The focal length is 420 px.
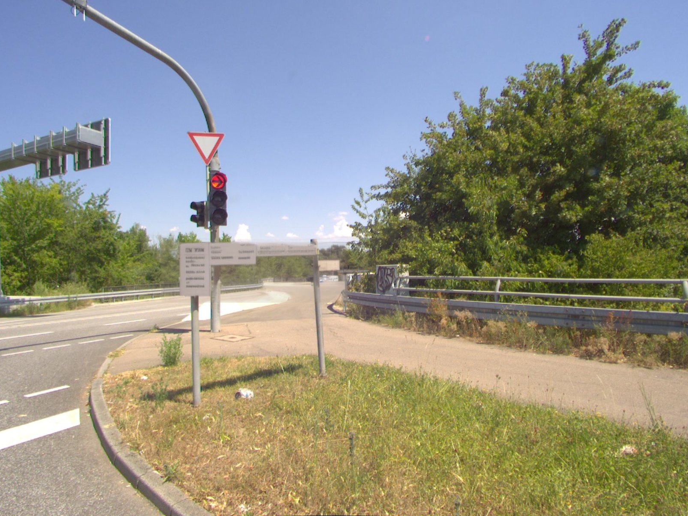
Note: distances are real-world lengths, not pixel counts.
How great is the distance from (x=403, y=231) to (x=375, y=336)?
4.55 m

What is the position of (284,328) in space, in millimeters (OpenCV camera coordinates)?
(-1357, 1554, 9603)

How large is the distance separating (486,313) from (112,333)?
29.0 ft

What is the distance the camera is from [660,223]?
341 inches

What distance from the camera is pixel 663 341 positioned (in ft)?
21.1

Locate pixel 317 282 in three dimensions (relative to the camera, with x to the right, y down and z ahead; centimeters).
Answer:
(-32, 28, 499)

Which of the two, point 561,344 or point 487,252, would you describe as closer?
point 561,344

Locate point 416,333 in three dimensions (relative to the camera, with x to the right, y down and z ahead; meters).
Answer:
(1.44, 1.43, 8.41)

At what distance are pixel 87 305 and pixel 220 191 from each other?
20929 mm

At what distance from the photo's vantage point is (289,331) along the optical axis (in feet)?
29.7

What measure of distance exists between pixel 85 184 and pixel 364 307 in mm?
33009

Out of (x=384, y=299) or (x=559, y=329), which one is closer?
(x=559, y=329)

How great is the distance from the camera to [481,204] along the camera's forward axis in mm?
8446

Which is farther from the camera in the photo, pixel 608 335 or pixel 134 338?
pixel 134 338

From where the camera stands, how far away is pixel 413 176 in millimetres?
11933

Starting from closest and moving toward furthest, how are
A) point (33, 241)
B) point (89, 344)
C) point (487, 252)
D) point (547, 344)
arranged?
point (547, 344)
point (89, 344)
point (487, 252)
point (33, 241)

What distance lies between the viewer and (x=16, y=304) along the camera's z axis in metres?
23.0

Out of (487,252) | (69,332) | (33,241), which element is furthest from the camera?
(33,241)

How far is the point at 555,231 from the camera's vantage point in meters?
9.66

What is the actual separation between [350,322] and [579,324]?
16.4 ft

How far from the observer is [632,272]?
23.6 ft

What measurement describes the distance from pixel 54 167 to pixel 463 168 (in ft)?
66.5

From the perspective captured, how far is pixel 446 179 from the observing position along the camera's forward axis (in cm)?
1133
